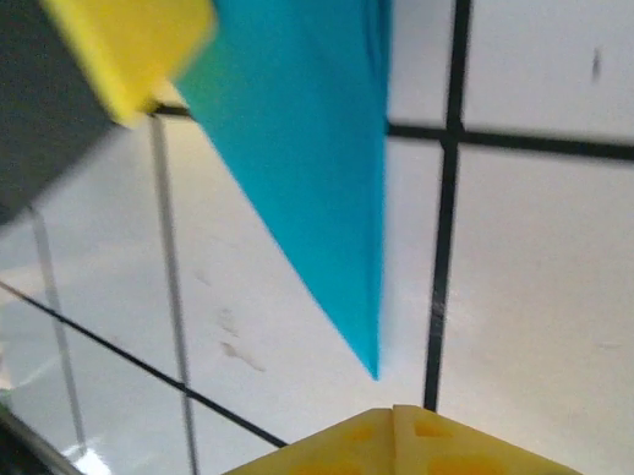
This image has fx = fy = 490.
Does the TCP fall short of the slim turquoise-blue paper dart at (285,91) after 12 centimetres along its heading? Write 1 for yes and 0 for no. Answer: 0
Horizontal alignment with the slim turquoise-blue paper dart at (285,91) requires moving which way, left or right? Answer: Left
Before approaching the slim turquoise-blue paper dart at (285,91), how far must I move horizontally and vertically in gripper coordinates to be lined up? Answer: 2.5 centimetres left / 5.6 centimetres up
